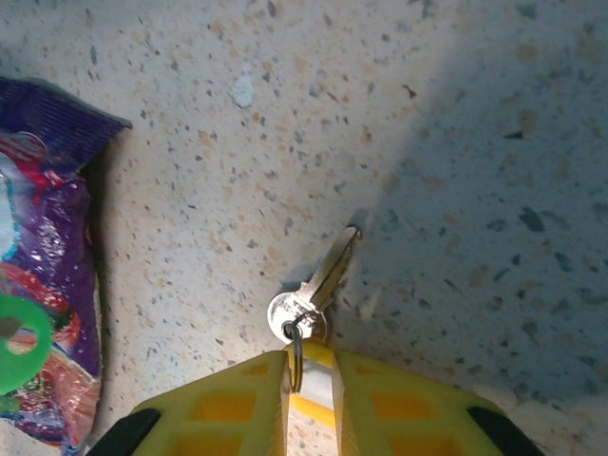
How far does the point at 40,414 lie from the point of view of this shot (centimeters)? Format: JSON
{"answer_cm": 16.4}

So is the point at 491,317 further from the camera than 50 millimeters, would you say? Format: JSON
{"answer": true}

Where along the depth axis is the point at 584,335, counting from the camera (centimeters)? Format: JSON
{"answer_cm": 6.9}

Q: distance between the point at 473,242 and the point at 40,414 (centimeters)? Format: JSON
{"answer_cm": 19.3}

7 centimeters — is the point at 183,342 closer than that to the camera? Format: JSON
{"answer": false}

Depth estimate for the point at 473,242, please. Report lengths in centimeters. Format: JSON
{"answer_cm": 7.5}

